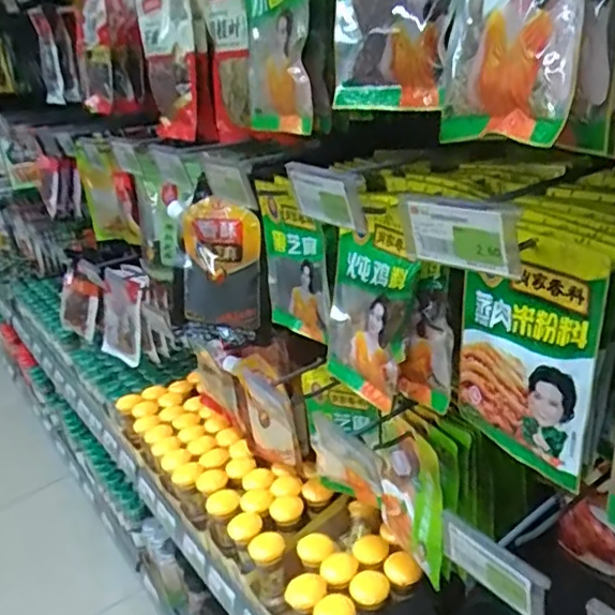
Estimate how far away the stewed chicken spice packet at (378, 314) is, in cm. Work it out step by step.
Endpoints: (384, 223), (356, 392)
Real size ≈ 15.8 cm
Size in the image = √((384 − 356)² + (392 − 223)²) = 171 px
Focal length ≈ 620 px
Depth = focal length × real size / size in the image = 620 × 15.8 / 171 = 57.3 cm
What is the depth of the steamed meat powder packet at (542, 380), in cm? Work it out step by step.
Endpoints: (546, 238), (513, 458)
Real size ≈ 17.1 cm
Size in the image = √((546 − 513)² + (458 − 238)²) = 222 px
Depth = focal length × real size / size in the image = 620 × 17.1 / 222 = 47.8 cm
